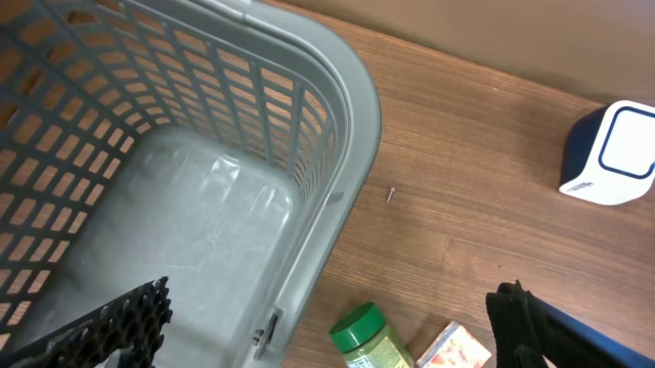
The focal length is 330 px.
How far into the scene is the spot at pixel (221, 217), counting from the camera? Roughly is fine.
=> 42 centimetres
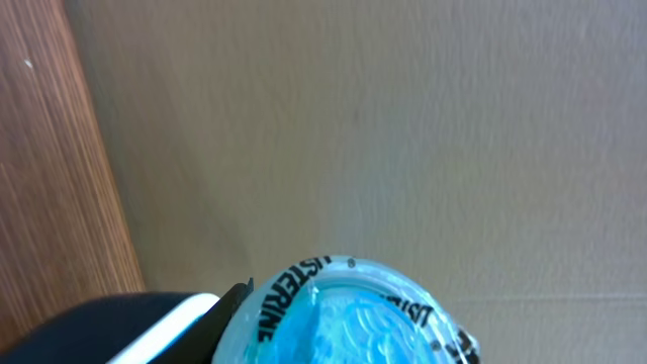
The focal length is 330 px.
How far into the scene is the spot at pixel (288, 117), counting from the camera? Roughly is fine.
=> 20 centimetres
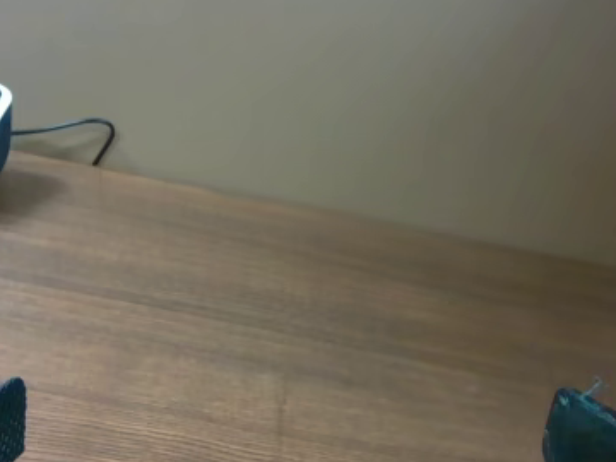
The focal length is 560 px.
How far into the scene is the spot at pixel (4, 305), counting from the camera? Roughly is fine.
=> 38 centimetres
